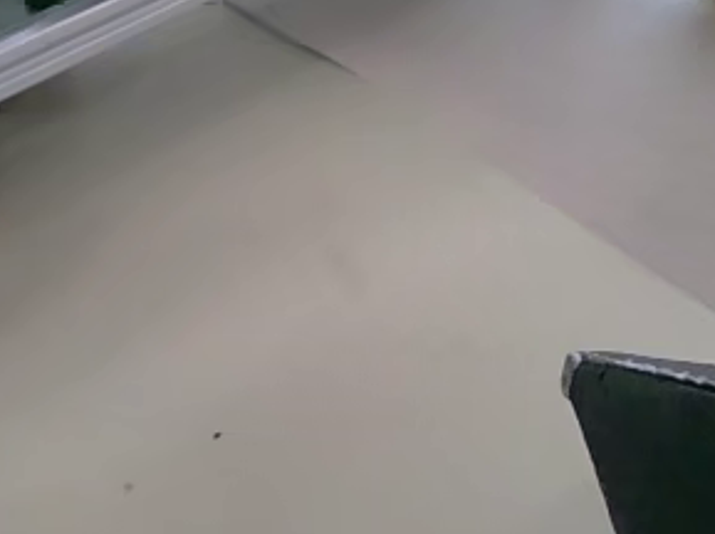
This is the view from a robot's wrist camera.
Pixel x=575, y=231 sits 36.8 cm from the camera.
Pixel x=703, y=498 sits 8.4 cm from the camera.
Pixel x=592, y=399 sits 10.4 cm from the camera.
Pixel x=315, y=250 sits 35.8 cm from the camera.
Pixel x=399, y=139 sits 41.3 cm from the camera.
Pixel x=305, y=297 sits 33.8 cm from the camera.
